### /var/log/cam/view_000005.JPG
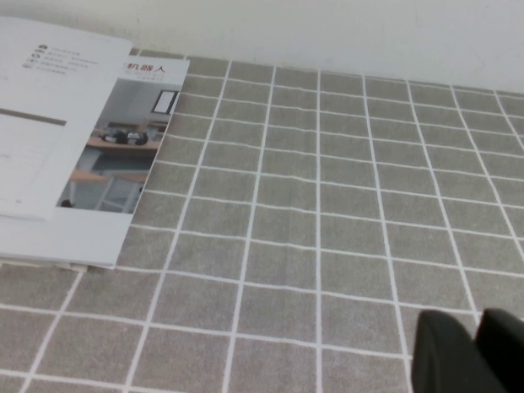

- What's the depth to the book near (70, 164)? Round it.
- Approximately 37 centimetres.
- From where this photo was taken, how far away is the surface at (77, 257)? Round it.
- Approximately 31 centimetres.
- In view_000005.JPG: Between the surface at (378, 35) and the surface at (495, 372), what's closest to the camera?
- The surface at (495, 372).
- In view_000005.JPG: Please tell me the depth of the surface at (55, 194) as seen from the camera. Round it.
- Approximately 34 centimetres.
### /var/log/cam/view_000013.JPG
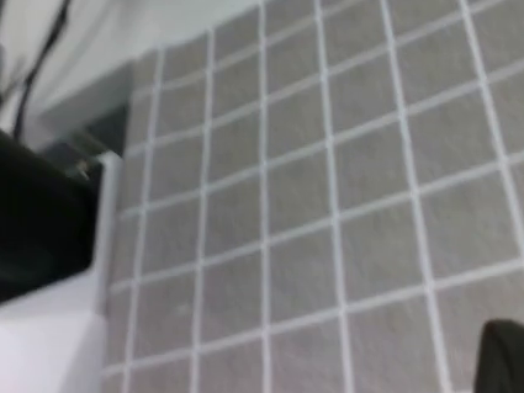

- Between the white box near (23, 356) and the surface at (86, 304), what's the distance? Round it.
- Approximately 5 centimetres.
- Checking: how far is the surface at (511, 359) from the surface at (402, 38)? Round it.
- Approximately 31 centimetres.
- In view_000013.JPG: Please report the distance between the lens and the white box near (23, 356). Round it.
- Approximately 45 centimetres.
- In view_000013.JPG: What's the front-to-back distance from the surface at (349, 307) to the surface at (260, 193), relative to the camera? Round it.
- Approximately 7 centimetres.
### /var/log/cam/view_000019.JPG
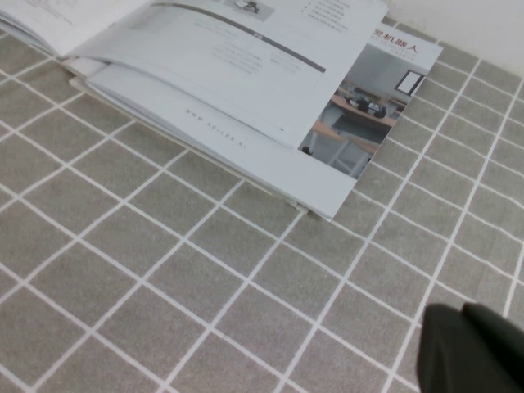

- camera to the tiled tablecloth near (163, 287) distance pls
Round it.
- Approximately 29 centimetres.
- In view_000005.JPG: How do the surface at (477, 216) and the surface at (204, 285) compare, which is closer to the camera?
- The surface at (204, 285).
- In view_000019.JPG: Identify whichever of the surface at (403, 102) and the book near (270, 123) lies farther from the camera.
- The surface at (403, 102).
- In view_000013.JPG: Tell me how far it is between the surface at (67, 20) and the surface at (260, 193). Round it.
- Approximately 33 centimetres.
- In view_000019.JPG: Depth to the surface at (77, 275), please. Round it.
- Approximately 29 centimetres.
